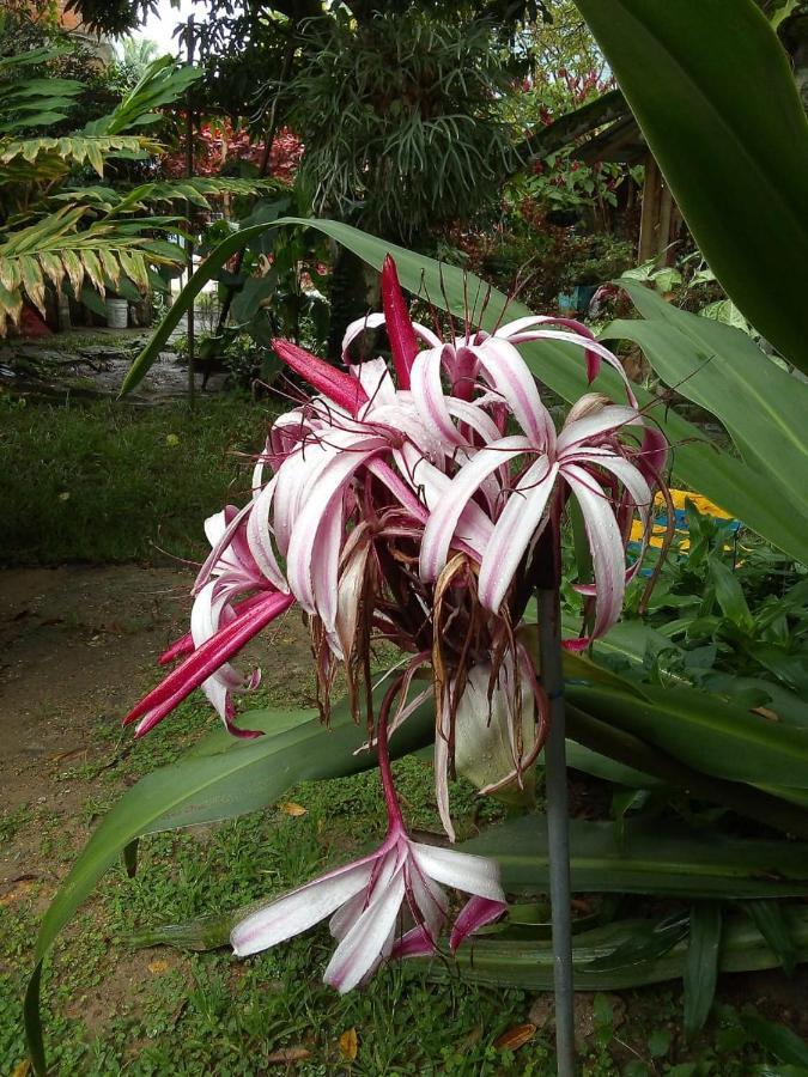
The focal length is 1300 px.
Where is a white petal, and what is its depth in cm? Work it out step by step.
Pixel: (515, 531)
Endpoints: (484, 604), (546, 457)
Apparent size = sqrt((546 - 484)**2 + (604 - 457)**2) = 160 px
True size ~ 10.2 cm
Depth = focal length * true size / apparent size = 1300 * 10.2 / 160 = 82.9 cm
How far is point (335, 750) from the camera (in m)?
1.149
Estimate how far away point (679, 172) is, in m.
0.903
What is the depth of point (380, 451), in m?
0.902
